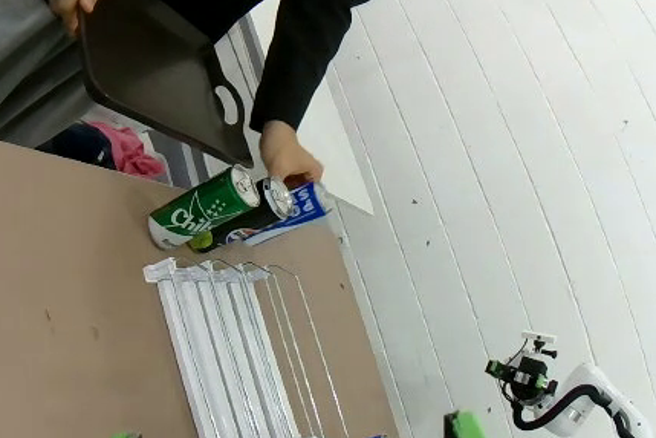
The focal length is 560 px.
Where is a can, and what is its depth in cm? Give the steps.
Pixel: (230, 193)
Edge pixels: (192, 189), (211, 227)
Size in the image = sqrt((211 - 192)^2 + (227 - 189)^2) = 42 px
Physical size: about 4.7 cm
Depth = focal length * physical size / size in the image = 560 * 4.7 / 42 = 62.7 cm
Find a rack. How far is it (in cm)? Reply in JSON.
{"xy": [240, 323], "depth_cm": 72.8}
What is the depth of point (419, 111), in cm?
217.6
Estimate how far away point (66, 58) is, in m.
0.808
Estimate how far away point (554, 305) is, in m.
1.933
